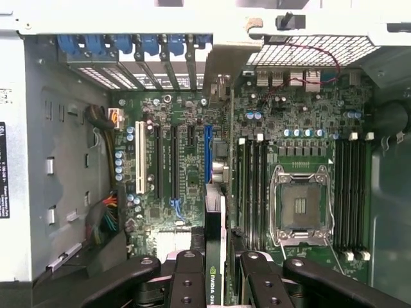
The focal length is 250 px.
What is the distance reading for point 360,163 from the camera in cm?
31.4

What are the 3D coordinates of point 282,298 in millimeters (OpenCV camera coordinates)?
(23, 42, 75)

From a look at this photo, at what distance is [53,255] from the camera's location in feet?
0.639

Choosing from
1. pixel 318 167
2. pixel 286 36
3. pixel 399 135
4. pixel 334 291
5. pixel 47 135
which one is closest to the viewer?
pixel 334 291

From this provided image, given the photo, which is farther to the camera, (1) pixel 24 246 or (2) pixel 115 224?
(2) pixel 115 224

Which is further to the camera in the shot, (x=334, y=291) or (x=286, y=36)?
(x=286, y=36)

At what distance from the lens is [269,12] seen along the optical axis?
161 mm

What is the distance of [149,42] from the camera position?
18.7 cm

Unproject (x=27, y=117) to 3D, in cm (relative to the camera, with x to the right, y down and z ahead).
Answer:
(-11.8, -2.6, 16.7)

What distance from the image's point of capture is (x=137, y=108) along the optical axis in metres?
0.311

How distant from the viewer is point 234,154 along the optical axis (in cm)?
31.4

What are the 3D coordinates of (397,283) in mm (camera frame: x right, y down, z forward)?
(214, 141, 278)

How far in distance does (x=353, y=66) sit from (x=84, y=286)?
0.309 metres

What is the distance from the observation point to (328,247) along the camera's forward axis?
319mm

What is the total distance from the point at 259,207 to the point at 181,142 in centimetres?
12.7

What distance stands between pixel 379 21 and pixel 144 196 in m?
0.280

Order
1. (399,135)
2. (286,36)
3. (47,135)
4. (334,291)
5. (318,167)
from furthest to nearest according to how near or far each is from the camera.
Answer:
(318,167) > (399,135) > (47,135) > (286,36) > (334,291)

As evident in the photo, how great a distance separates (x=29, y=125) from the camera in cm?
16.9

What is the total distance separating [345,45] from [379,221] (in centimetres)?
21.8

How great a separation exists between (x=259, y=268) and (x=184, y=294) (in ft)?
0.108

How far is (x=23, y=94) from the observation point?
0.540 feet

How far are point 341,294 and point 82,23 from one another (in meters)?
0.194

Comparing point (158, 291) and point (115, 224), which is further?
point (115, 224)
